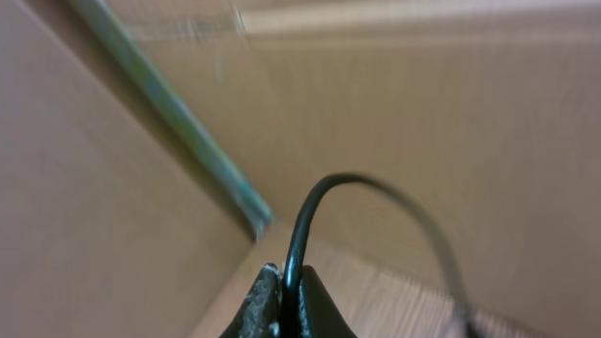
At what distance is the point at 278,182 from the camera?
0.50 meters

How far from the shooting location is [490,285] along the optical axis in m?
0.37

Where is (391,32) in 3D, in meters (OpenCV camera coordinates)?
(0.055, -0.083, 0.189)

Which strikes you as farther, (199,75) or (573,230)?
(199,75)

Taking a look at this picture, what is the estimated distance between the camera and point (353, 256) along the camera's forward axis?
22.34 inches

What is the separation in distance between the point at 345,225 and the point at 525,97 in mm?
340

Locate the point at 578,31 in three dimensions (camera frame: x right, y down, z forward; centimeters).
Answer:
(12.3, -6.1, 13.9)

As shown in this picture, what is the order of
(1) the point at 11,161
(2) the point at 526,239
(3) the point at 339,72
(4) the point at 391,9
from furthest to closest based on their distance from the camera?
(1) the point at 11,161 > (2) the point at 526,239 > (3) the point at 339,72 > (4) the point at 391,9

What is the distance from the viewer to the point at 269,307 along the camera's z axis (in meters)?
0.07

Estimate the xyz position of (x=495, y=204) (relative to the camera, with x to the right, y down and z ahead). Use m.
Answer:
(0.158, 0.029, 0.255)

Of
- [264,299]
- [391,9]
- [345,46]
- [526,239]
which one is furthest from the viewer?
[526,239]

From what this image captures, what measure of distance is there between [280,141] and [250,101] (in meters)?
0.06

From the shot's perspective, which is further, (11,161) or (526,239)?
(11,161)

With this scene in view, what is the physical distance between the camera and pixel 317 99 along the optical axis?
281 millimetres

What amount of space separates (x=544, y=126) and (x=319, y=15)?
0.501 feet

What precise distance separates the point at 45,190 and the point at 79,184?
0.114ft

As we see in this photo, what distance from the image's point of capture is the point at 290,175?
453mm

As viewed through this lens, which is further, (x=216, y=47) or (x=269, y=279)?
(x=216, y=47)

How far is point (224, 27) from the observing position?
275 millimetres

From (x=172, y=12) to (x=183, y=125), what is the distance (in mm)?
218

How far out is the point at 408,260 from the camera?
0.45 meters

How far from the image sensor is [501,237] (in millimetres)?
284

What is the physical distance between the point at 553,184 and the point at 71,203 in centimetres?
49.0
